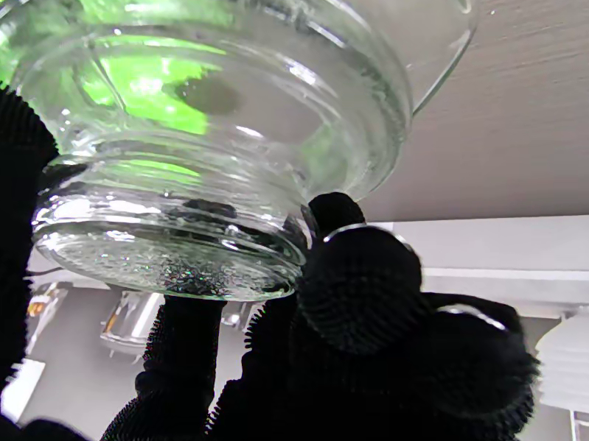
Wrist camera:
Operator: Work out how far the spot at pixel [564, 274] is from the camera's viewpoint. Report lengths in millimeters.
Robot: Approximately 383 mm.
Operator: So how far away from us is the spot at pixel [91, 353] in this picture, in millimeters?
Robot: I'd say 505 mm.
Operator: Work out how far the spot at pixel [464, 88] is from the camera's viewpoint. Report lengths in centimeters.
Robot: 28.4 cm.
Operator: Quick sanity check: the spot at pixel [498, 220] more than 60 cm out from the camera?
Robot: No
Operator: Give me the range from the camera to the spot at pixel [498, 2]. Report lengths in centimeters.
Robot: 22.3 cm, roughly.
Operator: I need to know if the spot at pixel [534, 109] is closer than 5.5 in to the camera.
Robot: No
